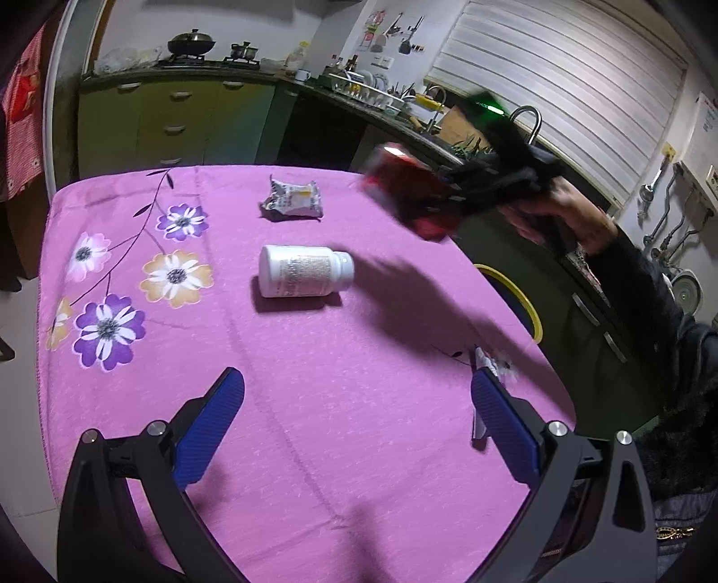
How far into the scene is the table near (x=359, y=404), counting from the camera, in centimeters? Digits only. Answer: 20.9
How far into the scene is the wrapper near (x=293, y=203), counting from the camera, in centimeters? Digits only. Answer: 33.4
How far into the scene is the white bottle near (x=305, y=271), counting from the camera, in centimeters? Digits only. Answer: 23.6
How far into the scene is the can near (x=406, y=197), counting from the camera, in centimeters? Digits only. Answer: 26.3
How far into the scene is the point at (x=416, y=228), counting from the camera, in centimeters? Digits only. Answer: 27.0
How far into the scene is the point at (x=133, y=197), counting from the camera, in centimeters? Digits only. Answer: 24.4
